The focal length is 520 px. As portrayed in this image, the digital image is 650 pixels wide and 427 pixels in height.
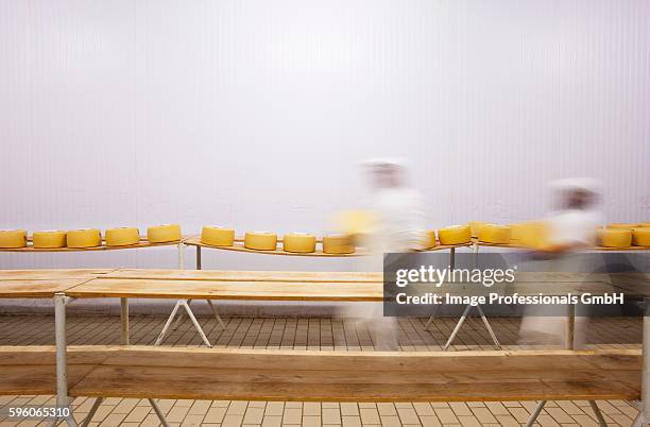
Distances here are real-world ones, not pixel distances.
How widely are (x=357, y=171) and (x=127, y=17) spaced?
3080 millimetres

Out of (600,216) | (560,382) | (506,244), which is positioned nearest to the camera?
(560,382)

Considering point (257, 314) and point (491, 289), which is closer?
point (491, 289)

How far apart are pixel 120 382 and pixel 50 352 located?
2.07 feet

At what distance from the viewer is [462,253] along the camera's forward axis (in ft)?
19.6

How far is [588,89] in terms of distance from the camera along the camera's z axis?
603 cm

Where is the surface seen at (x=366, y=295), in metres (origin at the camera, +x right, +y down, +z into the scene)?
(0.19, 0.38, 2.38)

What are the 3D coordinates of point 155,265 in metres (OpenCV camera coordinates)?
(-1.91, 0.58, 5.86)

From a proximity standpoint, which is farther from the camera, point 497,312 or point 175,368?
point 497,312

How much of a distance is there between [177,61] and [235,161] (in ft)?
4.24

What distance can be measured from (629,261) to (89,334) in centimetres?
597

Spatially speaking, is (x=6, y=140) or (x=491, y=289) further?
(x=6, y=140)

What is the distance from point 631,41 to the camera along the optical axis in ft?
19.7

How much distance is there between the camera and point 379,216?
3248mm

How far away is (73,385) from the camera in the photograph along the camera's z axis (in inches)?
86.7

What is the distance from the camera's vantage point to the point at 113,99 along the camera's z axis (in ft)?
19.1

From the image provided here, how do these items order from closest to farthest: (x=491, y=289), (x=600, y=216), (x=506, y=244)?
(x=491, y=289) < (x=506, y=244) < (x=600, y=216)

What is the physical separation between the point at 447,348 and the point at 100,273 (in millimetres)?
3004

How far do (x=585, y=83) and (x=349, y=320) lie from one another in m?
3.87

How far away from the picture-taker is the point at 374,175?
3.25 meters

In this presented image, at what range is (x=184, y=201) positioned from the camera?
5.90m

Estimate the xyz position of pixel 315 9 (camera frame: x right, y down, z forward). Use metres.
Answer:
(-0.10, -2.30, 5.82)

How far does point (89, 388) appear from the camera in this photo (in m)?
2.18
